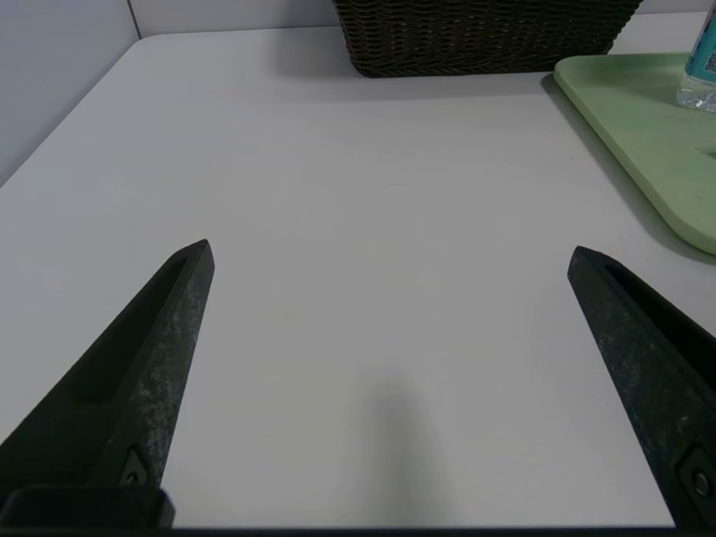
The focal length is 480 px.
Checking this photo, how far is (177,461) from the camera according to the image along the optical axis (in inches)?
7.20

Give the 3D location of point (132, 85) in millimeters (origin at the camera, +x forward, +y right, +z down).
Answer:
(454, -215, -175)

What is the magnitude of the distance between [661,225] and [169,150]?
33.2cm

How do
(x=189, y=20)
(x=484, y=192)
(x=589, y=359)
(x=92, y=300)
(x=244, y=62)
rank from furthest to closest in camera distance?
(x=189, y=20) → (x=244, y=62) → (x=484, y=192) → (x=92, y=300) → (x=589, y=359)

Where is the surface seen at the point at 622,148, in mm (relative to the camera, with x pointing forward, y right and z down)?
(311, 171, -78)

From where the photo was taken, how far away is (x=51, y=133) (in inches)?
15.79

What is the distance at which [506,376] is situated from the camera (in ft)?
0.67

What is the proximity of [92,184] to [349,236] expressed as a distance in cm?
19.0

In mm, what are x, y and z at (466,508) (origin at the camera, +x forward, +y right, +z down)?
(166, 38, 84)

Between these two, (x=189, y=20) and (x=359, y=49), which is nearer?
(x=359, y=49)

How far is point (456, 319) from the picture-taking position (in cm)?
22.9

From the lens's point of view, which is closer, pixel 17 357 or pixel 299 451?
pixel 299 451

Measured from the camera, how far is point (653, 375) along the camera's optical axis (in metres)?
0.09

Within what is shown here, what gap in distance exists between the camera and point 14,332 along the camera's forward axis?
233mm

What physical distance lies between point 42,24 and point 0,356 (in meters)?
0.31

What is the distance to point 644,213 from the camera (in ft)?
0.92

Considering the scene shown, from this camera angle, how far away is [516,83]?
0.42 metres

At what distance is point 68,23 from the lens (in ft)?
1.39

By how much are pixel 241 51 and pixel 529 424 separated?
0.48m

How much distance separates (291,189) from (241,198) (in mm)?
33

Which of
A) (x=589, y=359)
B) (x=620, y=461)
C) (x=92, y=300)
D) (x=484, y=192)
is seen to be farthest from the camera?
(x=484, y=192)

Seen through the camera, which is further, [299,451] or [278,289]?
[278,289]

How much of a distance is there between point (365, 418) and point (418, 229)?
0.407 ft
